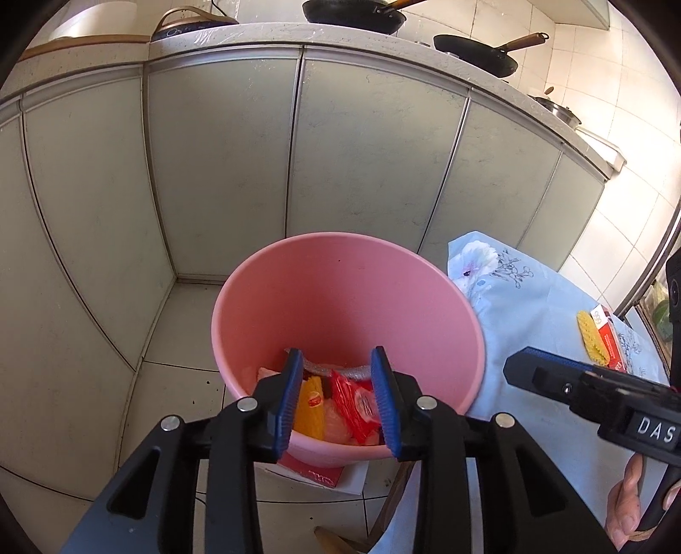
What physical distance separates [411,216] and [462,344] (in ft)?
1.768

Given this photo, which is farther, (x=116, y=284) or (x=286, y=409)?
(x=116, y=284)

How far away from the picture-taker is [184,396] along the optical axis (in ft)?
1.791

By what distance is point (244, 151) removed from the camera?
52.1cm

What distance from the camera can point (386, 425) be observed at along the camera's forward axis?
0.263 ft

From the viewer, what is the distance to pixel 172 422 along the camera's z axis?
0.064m

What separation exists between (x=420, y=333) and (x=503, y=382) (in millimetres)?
116

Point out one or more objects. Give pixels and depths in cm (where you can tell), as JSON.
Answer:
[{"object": "pale blue cloth", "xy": [532, 307], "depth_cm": 25.6}, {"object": "pink bucket", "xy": [341, 294], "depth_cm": 32.1}, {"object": "yellow wrapper", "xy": [590, 337]}]

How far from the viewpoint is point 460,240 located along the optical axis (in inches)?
14.16

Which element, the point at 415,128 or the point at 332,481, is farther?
the point at 415,128

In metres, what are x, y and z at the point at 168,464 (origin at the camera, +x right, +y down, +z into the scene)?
(-0.045, 0.046, 0.047)

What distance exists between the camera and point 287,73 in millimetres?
403

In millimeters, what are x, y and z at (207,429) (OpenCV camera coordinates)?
(-43, 45, 69)

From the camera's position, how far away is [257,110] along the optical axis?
1.496 feet

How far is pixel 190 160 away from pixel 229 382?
59.8cm

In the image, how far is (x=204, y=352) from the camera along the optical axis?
64.2 centimetres

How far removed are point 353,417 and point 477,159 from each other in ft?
2.194

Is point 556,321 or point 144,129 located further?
point 144,129
